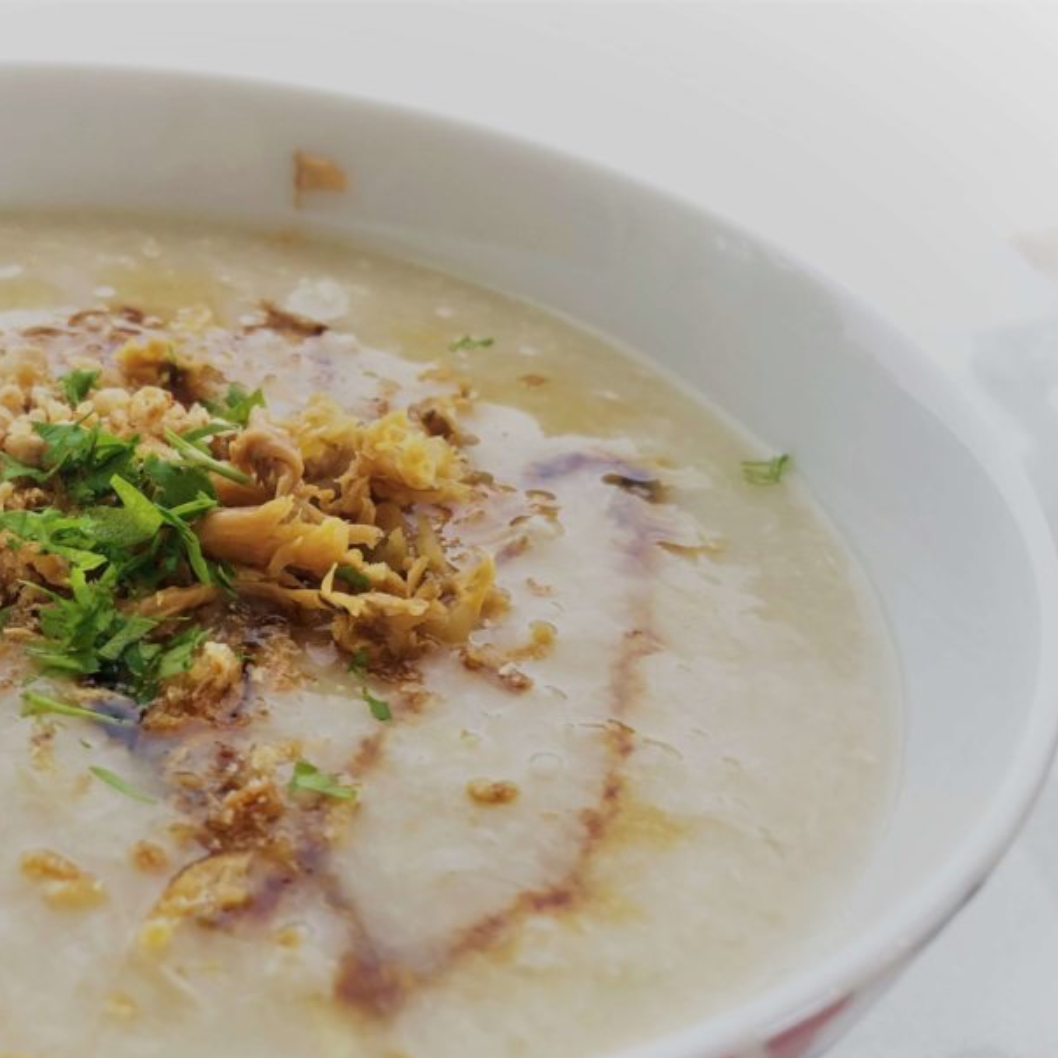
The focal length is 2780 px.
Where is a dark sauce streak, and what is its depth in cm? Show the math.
Pixel: (597, 824)
Edge pixels: (382, 1018), (661, 534)
Size in the image = √((661 − 382)² + (1018 − 534)²) = 559 px
Actual size ≈ 4.6 cm
Depth = focal length × actual size ÷ size in the image = 2780 × 4.6 ÷ 559 = 22.9 cm
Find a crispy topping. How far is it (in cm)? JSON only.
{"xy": [72, 520], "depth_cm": 26.2}
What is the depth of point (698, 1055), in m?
0.19
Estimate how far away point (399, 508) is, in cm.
27.1
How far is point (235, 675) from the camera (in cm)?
24.8
